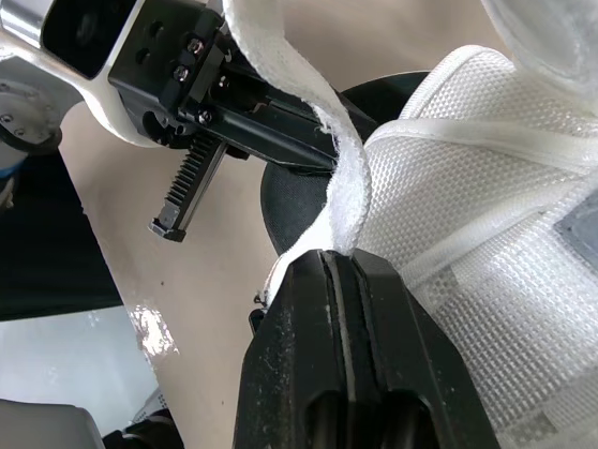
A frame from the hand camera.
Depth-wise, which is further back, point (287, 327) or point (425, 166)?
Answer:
Point (425, 166) lies farther out.
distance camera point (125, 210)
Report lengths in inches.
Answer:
That's 10.7 in.
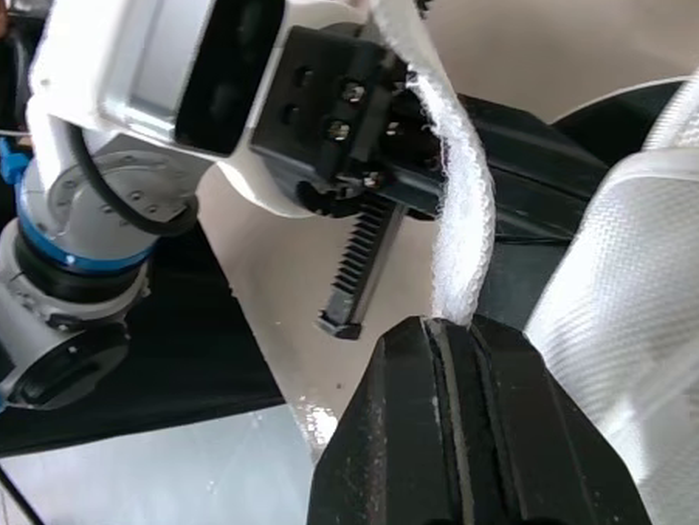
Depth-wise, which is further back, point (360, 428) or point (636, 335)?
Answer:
Point (636, 335) lies farther out.
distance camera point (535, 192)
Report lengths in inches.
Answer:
That's 5.3 in.
